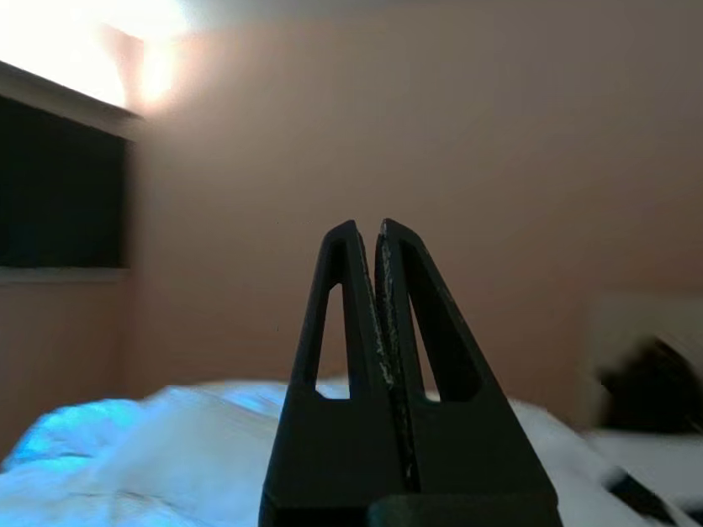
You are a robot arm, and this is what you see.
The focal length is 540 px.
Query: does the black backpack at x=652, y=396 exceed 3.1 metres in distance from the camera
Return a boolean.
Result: False
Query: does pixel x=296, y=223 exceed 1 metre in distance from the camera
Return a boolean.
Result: True
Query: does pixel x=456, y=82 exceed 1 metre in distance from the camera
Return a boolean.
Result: True
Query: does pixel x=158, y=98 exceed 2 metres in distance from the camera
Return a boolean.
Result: True
